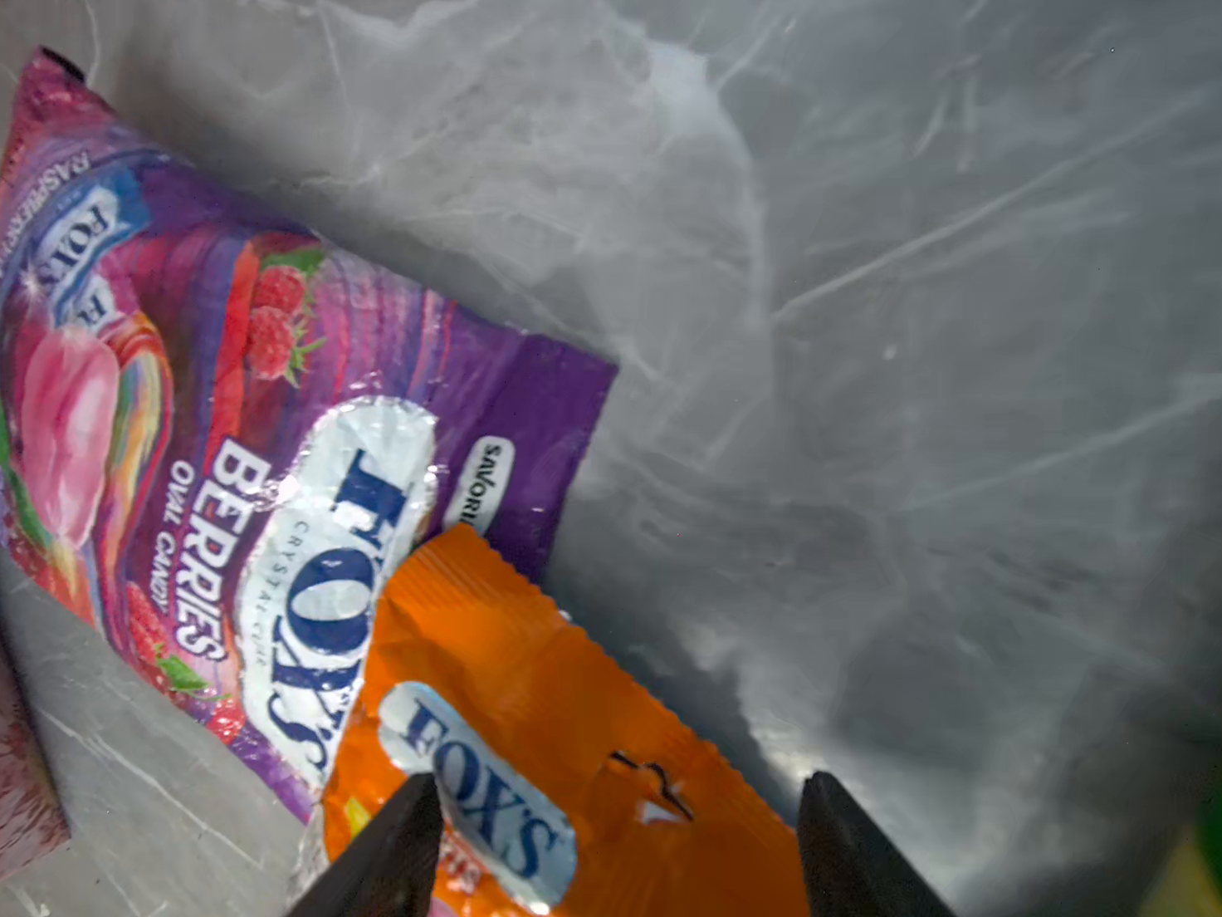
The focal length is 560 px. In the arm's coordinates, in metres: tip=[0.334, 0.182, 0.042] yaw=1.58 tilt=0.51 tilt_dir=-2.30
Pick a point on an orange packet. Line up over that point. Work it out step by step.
Orange packet: pixel (617, 866)
Going straight down, the gripper lands at: (626, 776)
Offset right in the image: about 0.002 m
Offset up in the image: about -0.010 m
Image right, in the arm's axes = (cos(yaw), sin(yaw)) = (cos(1.58), sin(1.58)) = (-0.009, 1.000)
Image up, in the arm's axes = (-sin(yaw), cos(yaw)) = (-1.000, -0.009)
Move = offset right * image right + offset up * image up = 0.002 * (-0.009, 1.000) + (-0.010) * (-1.000, -0.009) = (0.010, 0.002) m
New position = tip + move = (0.334, 0.182) + (0.010, 0.002) = (0.344, 0.184) m
Distance to move = sqrt(0.010^2 + 0.002^2) = 0.010 m
Lined up to begin with (within 0.02 m)? 0.010 < 0.02, so yes
